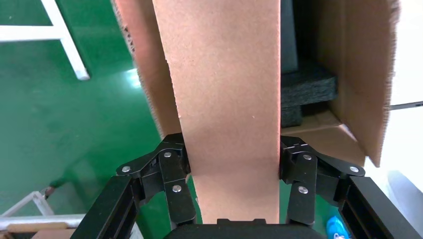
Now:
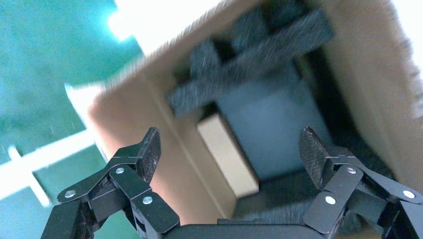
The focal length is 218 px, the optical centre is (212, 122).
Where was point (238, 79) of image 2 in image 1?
out of view
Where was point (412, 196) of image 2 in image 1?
on the gripper
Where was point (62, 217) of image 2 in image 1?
on the gripper
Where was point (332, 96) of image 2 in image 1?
[309, 19]
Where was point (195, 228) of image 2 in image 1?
on the gripper
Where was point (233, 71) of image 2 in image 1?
out of view
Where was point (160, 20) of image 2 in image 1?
out of view
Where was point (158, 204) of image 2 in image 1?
on the gripper
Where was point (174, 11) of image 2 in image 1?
out of view
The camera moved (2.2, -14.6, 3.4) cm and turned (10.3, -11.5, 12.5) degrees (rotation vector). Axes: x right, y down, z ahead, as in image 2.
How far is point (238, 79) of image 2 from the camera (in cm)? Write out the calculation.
Match in image 1: out of view, so can't triangulate
Depth by eye ≈ 31.8 cm
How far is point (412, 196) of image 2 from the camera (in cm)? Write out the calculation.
Match in image 1: it moves with the camera, so can't triangulate
Depth by eye ≈ 8.8 cm
